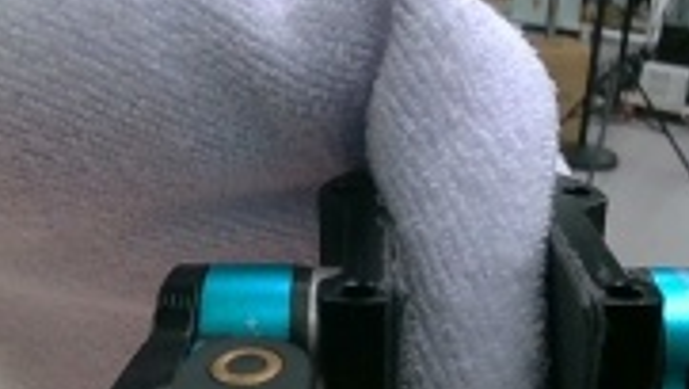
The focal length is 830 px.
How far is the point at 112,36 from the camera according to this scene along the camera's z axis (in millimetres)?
96

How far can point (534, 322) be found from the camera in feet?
0.289

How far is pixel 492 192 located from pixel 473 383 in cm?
2.0

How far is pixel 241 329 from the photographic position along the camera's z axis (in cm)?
8.2

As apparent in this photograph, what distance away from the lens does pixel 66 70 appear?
0.096 meters

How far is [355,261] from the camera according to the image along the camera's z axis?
88 mm

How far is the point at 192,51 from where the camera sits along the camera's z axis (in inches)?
3.75

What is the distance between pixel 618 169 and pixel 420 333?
2.832m

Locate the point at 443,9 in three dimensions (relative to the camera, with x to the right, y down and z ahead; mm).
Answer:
(11, -21, 93)

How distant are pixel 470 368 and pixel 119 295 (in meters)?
0.049

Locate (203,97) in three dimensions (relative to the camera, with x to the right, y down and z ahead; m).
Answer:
(-0.016, -0.011, 0.096)

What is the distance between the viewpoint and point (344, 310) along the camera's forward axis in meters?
0.080

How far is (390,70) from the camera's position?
9.2cm

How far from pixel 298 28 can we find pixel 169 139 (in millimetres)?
20

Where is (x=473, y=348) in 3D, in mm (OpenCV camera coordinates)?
(14, 16, 86)

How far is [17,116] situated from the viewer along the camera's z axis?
0.319 feet

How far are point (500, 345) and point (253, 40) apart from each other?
0.143 ft
